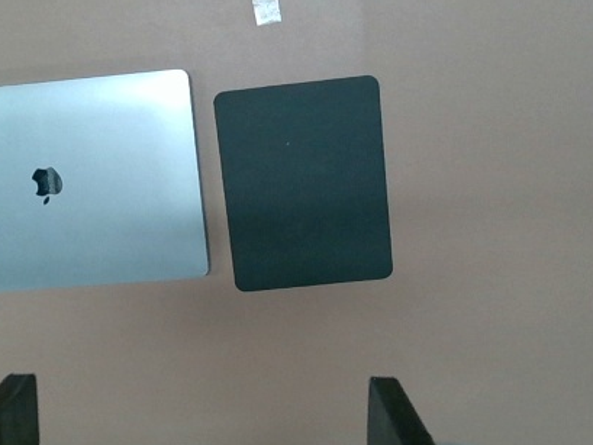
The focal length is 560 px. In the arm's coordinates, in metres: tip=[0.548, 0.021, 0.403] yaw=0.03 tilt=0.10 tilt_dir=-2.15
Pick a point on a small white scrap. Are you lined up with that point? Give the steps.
Small white scrap: at (266, 3)
Where the gripper would land: (252, 170)
Offset right in the picture ≈ 0.015 m
Offset up in the picture ≈ 0.162 m
Picture right, in the arm's axes = (cos(yaw), sin(yaw)) = (cos(0.03), sin(0.03)) = (1.000, 0.030)
Picture up, in the arm's axes = (-sin(yaw), cos(yaw)) = (-0.030, 1.000)
Move = offset right * picture right + offset up * picture up = 0.015 * (1.000, 0.030) + 0.162 * (-0.030, 1.000) = (0.010, 0.162) m
Goal = tip + move = (0.548, 0.021) + (0.010, 0.162) = (0.558, 0.183) m
Length of the move = sqrt(0.010^2 + 0.162^2) = 0.162 m
Lined up (within 0.02 m)? 0.162 >= 0.02, so no
